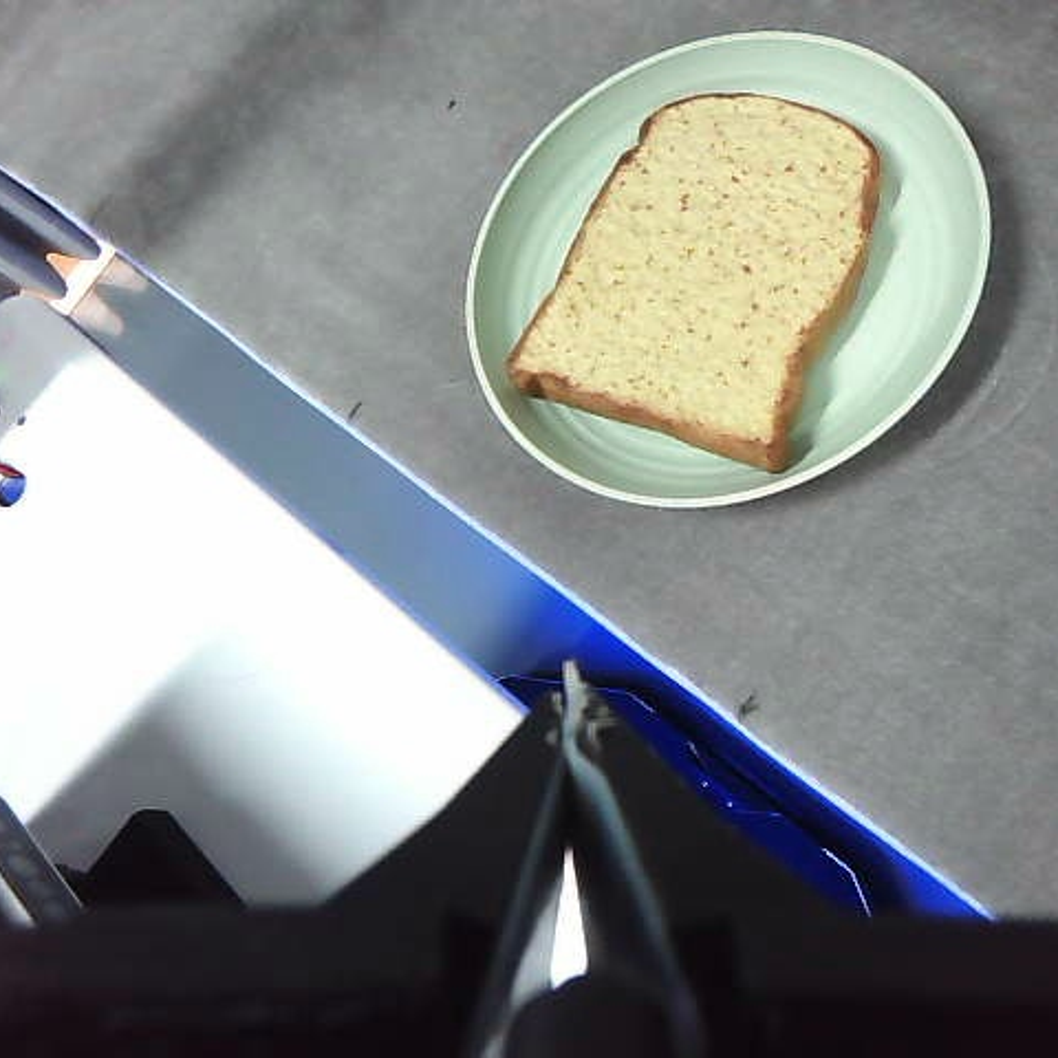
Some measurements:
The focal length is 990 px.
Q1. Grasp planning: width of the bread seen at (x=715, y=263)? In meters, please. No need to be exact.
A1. 0.11 m

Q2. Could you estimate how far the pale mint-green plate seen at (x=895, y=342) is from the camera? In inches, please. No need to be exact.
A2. 14 in

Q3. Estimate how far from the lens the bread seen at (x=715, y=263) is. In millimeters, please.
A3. 375 mm

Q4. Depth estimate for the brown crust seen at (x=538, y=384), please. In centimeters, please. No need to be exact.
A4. 38 cm

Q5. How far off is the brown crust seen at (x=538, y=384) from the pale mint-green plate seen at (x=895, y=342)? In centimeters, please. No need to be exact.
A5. 13 cm

